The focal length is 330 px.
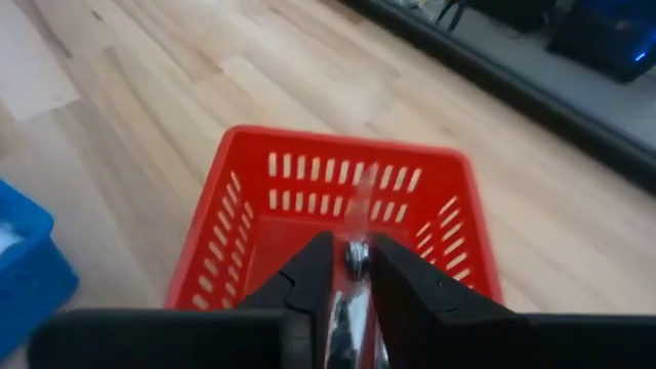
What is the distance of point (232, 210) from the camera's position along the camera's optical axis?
14.8 centimetres

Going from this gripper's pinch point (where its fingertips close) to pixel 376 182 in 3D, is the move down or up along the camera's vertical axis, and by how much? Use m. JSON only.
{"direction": "up", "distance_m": 0.020}

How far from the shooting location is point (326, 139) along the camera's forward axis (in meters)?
0.151

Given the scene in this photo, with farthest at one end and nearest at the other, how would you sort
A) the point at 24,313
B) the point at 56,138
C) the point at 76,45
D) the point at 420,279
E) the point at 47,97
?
1. the point at 76,45
2. the point at 47,97
3. the point at 56,138
4. the point at 24,313
5. the point at 420,279

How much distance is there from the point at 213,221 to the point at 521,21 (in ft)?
7.648

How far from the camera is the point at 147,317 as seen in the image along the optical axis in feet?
0.112

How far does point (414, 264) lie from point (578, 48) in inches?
90.07

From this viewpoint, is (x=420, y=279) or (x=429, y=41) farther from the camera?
(x=429, y=41)

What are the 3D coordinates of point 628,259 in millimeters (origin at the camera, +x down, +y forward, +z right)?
(43, 193, 178)

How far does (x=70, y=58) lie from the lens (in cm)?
25.5

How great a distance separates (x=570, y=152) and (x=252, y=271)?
238 mm

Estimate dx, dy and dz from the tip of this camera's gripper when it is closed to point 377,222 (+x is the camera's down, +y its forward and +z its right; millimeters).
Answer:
(2, 77, 19)

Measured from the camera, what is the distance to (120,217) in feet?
0.595

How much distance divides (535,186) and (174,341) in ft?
0.795

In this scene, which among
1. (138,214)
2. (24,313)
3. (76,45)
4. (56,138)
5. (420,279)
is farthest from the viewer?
(76,45)

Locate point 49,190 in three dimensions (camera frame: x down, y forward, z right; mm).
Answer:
(2, 188, -157)

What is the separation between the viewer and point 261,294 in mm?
63

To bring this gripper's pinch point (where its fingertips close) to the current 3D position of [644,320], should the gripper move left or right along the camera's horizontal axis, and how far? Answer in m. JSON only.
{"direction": "right", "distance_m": 0.024}

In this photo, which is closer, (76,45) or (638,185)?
(638,185)

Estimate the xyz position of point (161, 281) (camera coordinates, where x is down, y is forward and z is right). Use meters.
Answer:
(0.047, 0.164, -0.081)

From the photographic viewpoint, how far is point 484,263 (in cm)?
12.2

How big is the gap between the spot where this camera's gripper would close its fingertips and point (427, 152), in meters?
0.066

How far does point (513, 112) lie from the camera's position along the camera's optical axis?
0.261 m

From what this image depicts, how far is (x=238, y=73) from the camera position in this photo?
261mm

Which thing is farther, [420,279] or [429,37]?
[429,37]

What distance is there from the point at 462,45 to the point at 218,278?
0.270 meters

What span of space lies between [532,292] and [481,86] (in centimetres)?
17.0
